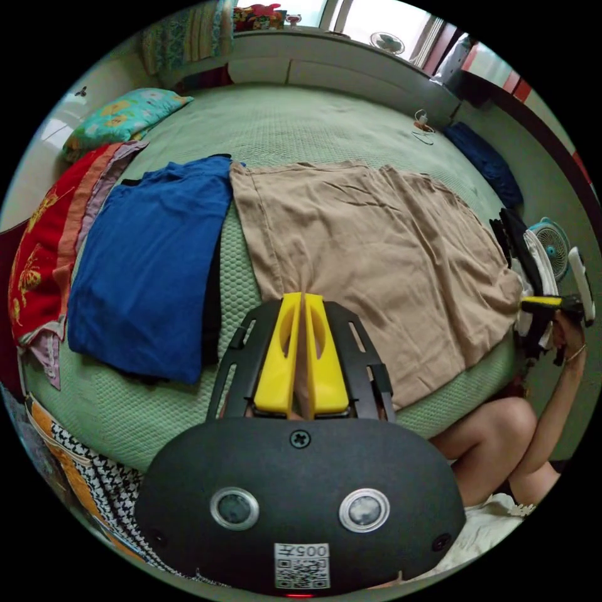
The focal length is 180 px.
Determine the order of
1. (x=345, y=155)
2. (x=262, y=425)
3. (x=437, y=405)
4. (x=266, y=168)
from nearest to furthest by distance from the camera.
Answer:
(x=262, y=425), (x=437, y=405), (x=266, y=168), (x=345, y=155)

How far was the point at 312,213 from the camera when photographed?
28.2 cm

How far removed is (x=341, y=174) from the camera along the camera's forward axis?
12.63 inches

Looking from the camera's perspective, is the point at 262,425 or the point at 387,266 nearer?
the point at 262,425

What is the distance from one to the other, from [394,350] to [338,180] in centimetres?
34.1

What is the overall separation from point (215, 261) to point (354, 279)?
206 millimetres

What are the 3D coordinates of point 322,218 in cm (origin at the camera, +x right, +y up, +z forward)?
(3.7, 14.2, 28.2)

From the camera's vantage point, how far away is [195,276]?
0.208 m

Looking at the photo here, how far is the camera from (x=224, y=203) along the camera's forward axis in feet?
0.829

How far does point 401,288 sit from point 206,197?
14.26 inches

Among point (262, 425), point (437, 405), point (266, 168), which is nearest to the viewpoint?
point (262, 425)

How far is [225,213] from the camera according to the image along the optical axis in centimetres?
25.4

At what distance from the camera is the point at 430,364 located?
24.6cm

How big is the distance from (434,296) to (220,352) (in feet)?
1.242

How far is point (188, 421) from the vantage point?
0.190 meters

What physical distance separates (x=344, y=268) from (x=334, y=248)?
37mm

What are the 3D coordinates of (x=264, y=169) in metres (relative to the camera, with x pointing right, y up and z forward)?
(-0.075, 0.270, 0.302)

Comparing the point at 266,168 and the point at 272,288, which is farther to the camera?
the point at 266,168

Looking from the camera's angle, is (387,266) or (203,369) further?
(387,266)

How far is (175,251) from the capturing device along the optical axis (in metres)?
0.208

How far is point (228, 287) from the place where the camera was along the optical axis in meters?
0.234

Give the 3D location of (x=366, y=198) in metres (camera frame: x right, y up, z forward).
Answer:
(0.132, 0.208, 0.310)

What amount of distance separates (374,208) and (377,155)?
0.885 feet
